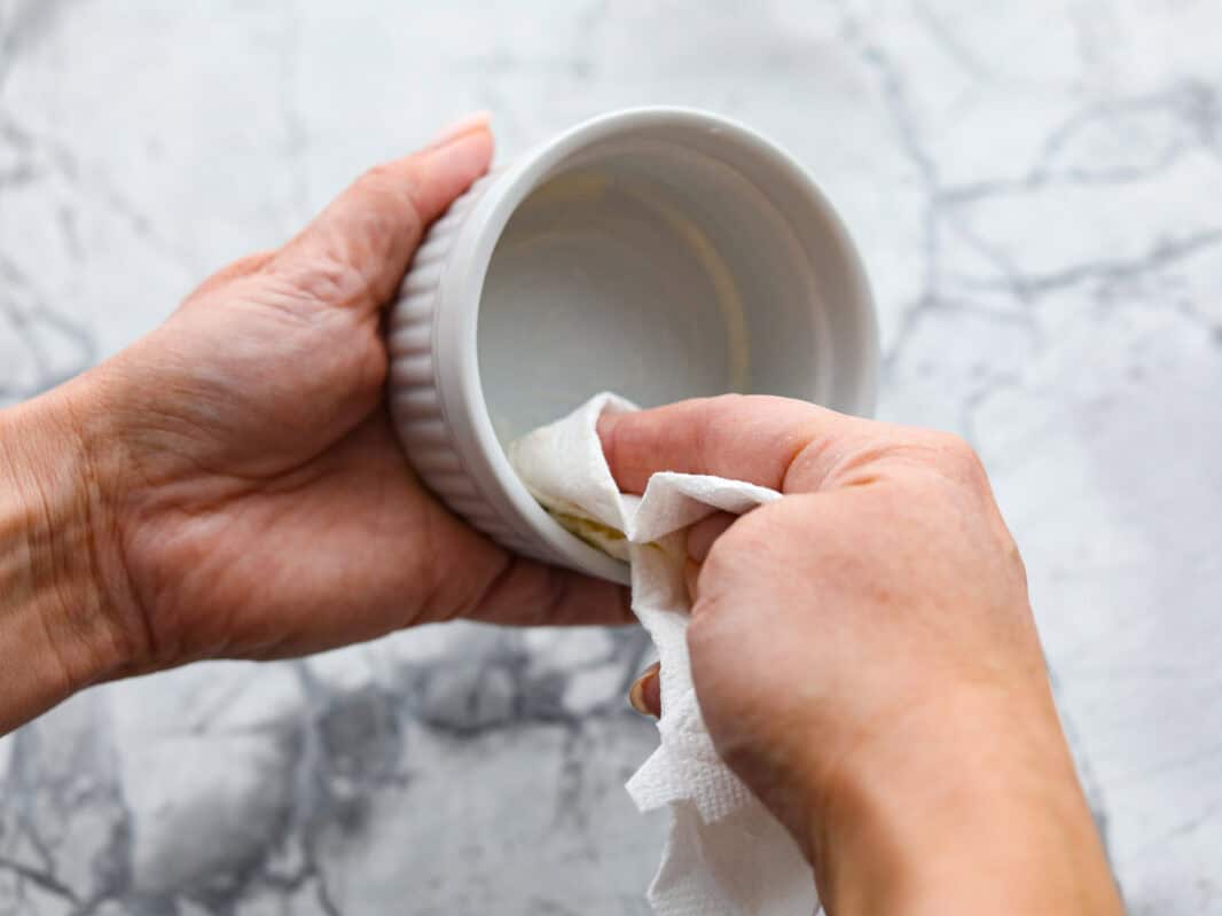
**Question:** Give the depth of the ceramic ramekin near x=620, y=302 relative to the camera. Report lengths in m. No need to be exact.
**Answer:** around 0.39 m

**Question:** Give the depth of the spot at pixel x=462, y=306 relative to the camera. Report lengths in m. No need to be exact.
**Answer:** around 0.34 m

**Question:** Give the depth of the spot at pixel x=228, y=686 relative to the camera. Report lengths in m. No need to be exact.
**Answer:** around 0.39 m

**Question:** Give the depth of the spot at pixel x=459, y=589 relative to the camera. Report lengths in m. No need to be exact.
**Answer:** around 0.38 m

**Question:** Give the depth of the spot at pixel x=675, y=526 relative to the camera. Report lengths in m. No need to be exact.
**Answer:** around 0.33 m

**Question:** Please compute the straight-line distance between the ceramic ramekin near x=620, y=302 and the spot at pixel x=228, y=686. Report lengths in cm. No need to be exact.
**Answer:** around 11 cm

